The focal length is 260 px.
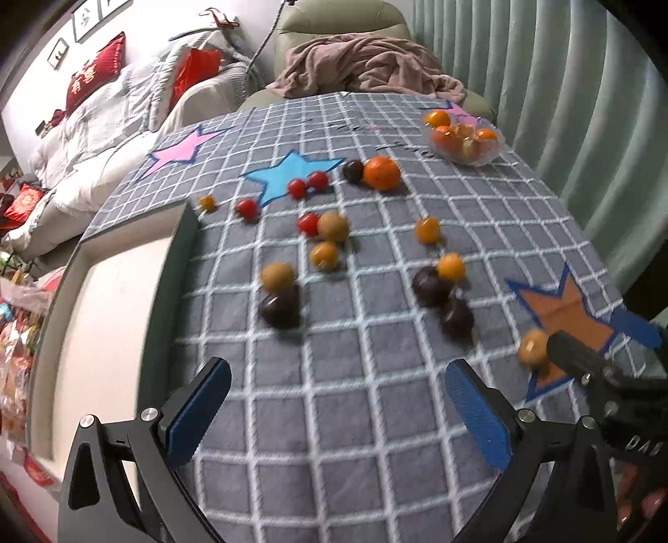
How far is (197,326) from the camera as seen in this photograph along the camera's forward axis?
0.18m

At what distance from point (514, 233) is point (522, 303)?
88mm

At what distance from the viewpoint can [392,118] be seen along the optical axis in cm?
39.0

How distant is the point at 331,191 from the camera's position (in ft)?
0.85

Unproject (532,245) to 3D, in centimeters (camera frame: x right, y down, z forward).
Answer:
(20.1, -4.2, 20.7)

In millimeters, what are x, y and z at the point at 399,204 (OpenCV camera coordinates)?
(61, -80, 241)

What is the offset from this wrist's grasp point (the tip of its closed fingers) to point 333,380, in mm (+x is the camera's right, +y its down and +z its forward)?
(-2, 24, 22)

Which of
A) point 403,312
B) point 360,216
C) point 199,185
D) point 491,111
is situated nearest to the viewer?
point 403,312

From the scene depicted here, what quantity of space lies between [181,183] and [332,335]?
0.32 metres

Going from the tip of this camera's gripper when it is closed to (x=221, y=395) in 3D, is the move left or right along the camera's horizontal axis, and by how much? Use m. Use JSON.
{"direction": "left", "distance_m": 0.048}

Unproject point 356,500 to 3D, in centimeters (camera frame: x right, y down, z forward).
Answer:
(1.1, 12.2, 10.9)

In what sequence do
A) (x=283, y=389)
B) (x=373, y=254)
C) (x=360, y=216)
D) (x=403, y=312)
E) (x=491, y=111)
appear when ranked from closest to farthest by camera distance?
(x=283, y=389) < (x=403, y=312) < (x=373, y=254) < (x=360, y=216) < (x=491, y=111)

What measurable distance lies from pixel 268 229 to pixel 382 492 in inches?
8.99

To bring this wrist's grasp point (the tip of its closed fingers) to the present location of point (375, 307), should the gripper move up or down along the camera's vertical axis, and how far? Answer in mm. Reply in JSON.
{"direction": "up", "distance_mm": 20}

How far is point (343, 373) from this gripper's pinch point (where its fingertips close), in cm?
3.1

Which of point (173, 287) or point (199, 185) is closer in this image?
point (173, 287)

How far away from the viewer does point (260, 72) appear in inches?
41.09

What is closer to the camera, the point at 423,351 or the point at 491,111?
the point at 423,351

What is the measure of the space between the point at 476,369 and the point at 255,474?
0.508 feet

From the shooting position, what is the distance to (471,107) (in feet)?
2.20

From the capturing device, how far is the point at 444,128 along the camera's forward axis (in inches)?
10.47

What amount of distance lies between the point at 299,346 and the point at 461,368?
10.5 cm

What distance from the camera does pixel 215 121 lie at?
0.47 m

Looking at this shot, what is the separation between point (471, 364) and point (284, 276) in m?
0.14

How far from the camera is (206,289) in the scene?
0.643 ft

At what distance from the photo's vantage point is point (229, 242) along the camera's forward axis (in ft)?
0.74
